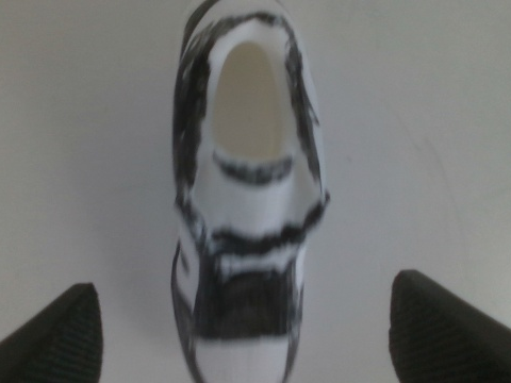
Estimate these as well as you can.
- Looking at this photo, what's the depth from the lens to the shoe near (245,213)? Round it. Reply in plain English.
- The image puts the shoe near (245,213) at a depth of 6 inches.
